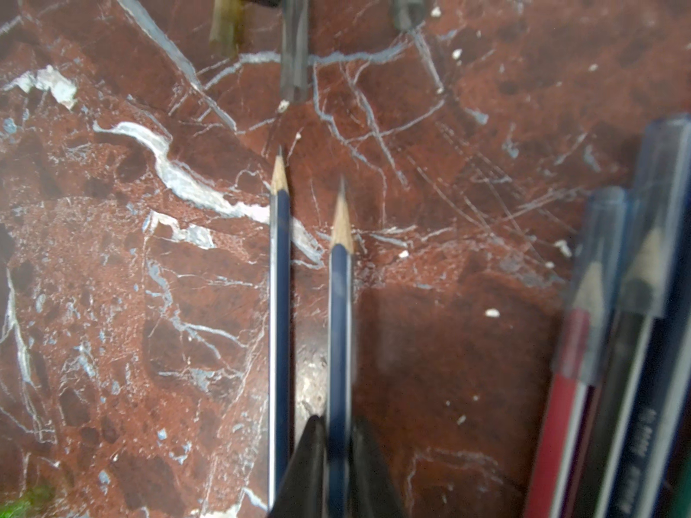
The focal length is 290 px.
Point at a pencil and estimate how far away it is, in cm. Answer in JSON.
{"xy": [279, 199], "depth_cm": 10.1}
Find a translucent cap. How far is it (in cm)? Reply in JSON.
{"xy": [671, 136], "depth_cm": 7.2}
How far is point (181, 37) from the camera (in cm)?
12.3
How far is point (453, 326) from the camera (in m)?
0.090
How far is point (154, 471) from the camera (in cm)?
11.9
